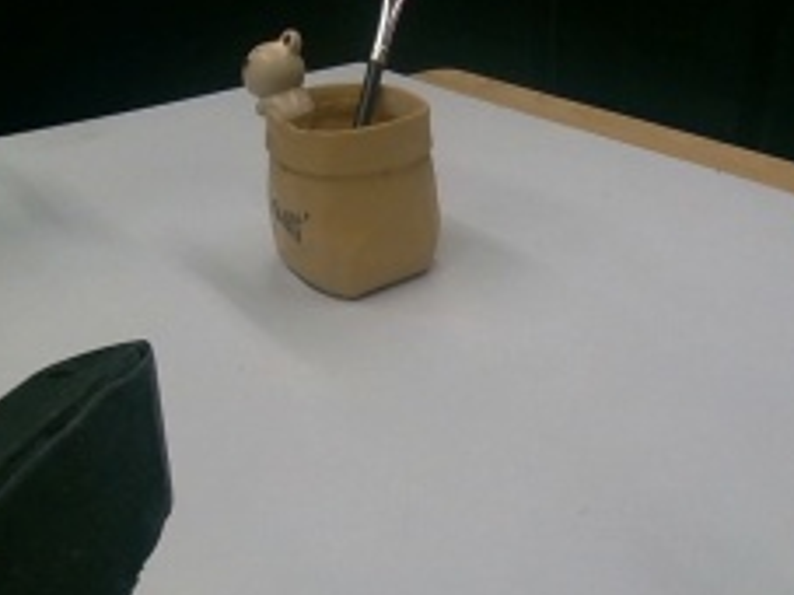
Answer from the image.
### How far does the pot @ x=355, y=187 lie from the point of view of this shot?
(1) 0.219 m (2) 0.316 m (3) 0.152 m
(2) 0.316 m

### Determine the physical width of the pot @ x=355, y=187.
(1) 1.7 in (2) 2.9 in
(2) 2.9 in

